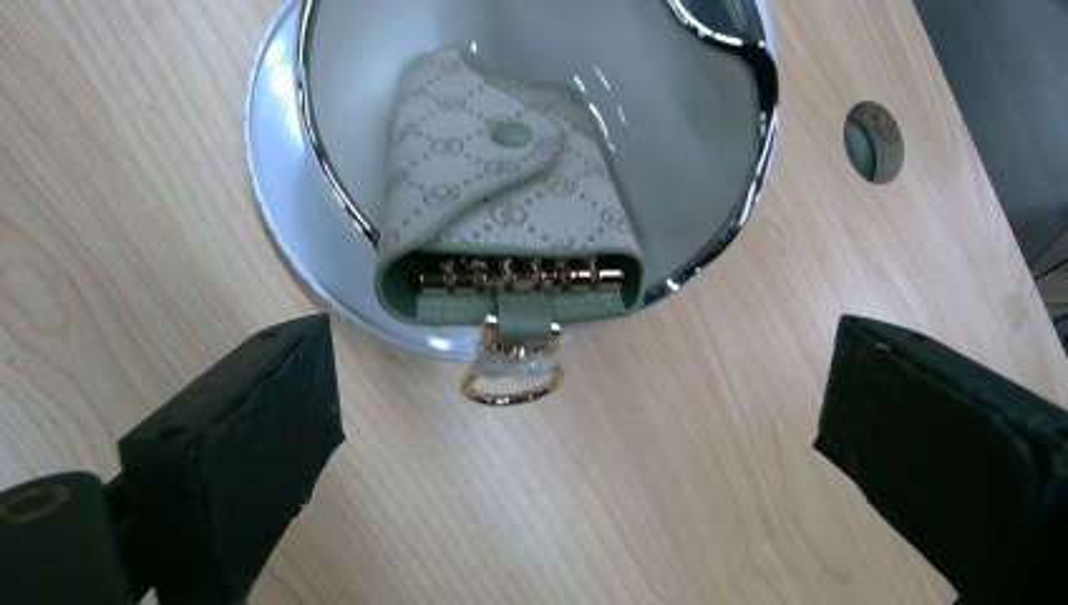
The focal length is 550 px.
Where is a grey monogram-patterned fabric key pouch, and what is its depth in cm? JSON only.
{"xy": [510, 245], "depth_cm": 12.3}
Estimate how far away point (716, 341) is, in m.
0.263
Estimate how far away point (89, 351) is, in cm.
17.5
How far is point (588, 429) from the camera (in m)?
0.235
